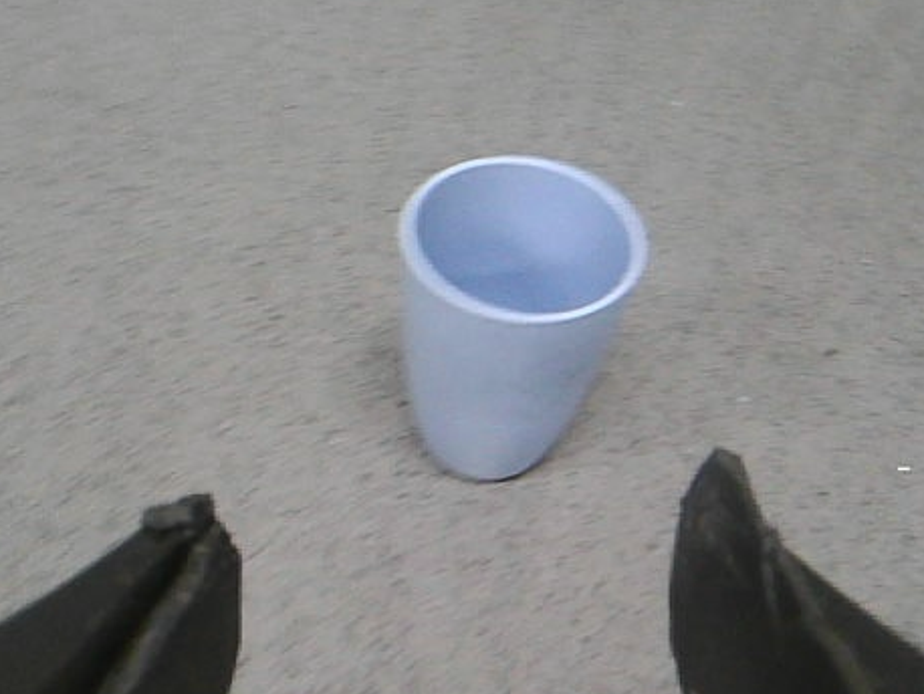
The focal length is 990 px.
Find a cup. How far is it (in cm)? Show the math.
Pixel: (525, 251)
Endpoints: (520, 155), (531, 464)
Apparent size = sqrt((531 - 520)^2 + (464 - 155)^2) = 309 px
Physical size: about 11.4 cm
Depth = focal length * physical size / apparent size = 990 * 11.4 / 309 = 36.5 cm
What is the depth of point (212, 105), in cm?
52.2
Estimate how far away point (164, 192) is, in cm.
47.3
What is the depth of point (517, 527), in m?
0.37
